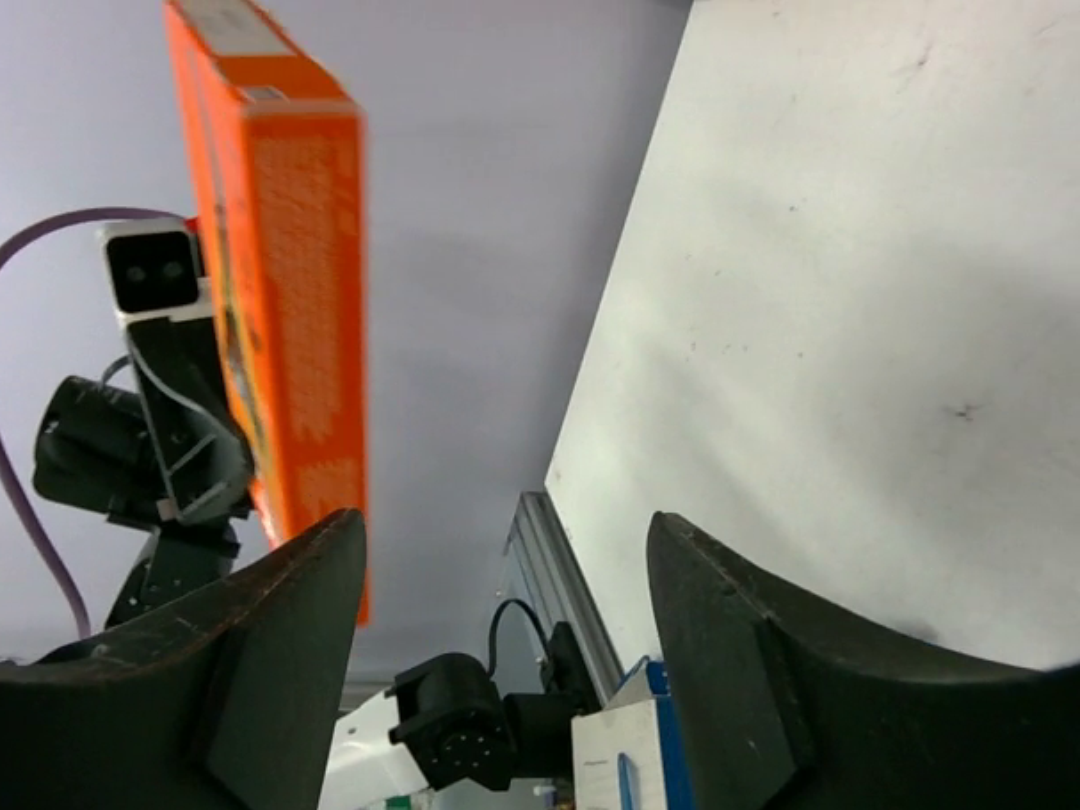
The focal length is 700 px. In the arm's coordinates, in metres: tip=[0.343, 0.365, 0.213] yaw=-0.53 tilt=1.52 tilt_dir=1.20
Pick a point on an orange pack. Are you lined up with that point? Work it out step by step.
Orange pack: at (271, 123)
Going straight down, the gripper lands: right of the picture
Error right in the picture ≈ 0.041 m, ignoring height (the point only appears left of the landing spot because of the viewpoint)
Error up in the picture ≈ 0.053 m
Picture right, in the arm's axes = (cos(yaw), sin(yaw)) = (cos(-0.53), sin(-0.53)) = (0.863, -0.506)
Picture up, in the arm's axes = (-sin(yaw), cos(yaw)) = (0.506, 0.863)
Move = error right × picture right + error up × picture up = 0.041 × (0.863, -0.506) + 0.053 × (0.506, 0.863) = (0.062, 0.025) m
Target = tip + move = (0.343, 0.365) + (0.062, 0.025) = (0.405, 0.390) m
Length of the move = √(0.062² + 0.025²) = 0.067 m
Lined up (within 0.02 m)? 0.067 ≥ 0.02, so no
